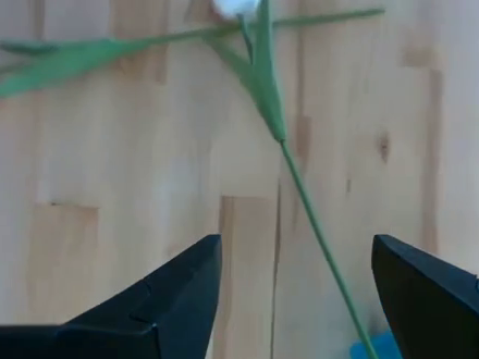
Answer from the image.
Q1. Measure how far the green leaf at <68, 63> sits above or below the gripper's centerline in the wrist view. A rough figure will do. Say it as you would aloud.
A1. Two inches up.

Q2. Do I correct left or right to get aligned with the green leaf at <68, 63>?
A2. Left.

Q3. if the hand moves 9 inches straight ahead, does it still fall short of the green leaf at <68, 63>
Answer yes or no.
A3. No.

